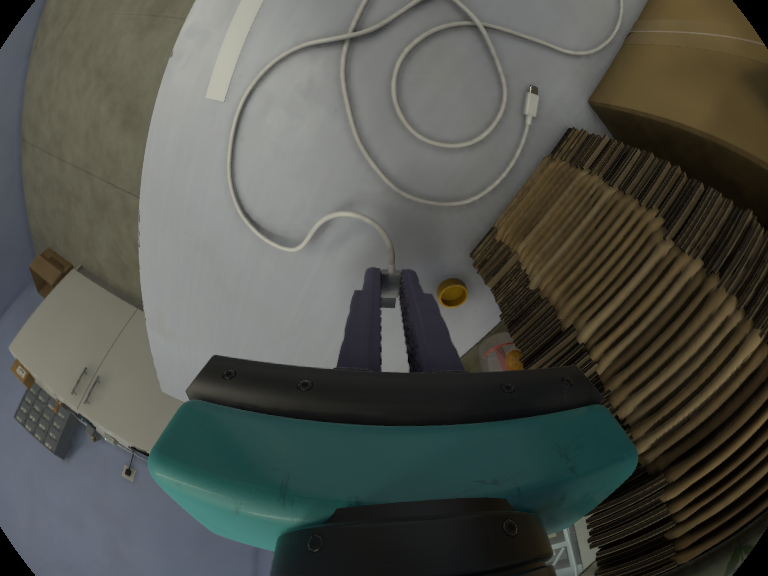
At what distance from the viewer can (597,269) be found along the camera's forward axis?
12.7cm

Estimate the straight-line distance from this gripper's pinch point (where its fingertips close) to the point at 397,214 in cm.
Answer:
6.5

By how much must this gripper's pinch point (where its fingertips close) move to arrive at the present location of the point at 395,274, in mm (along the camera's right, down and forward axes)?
(4, -6, -9)

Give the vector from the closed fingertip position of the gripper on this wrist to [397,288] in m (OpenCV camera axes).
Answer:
(0.006, 0.004, -0.001)

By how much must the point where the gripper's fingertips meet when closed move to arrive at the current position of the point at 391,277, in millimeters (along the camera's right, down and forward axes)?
(1, -4, -8)

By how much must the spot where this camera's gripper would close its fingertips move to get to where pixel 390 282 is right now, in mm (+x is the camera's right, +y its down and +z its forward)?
(0, 0, -5)

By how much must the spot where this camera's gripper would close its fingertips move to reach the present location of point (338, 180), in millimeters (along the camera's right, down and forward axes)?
(-42, -84, 1)

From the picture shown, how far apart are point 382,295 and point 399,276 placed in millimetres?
22

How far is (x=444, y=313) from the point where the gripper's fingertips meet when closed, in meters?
0.122

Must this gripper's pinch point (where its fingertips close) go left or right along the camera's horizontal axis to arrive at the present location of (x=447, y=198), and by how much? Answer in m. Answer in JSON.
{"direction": "right", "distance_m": 0.050}

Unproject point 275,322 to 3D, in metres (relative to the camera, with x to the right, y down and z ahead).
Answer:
(-0.129, 0.041, 0.306)

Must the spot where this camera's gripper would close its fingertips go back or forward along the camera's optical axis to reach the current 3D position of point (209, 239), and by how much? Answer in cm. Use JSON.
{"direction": "forward", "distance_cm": 2.5}

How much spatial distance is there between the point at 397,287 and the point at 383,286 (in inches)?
0.42

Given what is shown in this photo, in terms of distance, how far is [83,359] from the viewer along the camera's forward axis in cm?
73.4

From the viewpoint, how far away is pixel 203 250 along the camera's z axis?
0.240 metres

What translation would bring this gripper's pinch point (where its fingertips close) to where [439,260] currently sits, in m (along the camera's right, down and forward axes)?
(0.050, -0.023, 0.054)

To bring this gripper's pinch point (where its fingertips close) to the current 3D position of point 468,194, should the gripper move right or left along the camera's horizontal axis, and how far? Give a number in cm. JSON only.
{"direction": "right", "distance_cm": 6.9}

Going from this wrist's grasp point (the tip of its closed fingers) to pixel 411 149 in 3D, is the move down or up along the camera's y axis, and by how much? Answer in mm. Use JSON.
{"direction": "up", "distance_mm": 106}

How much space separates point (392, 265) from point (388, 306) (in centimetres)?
4.0

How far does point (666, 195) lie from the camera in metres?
0.089
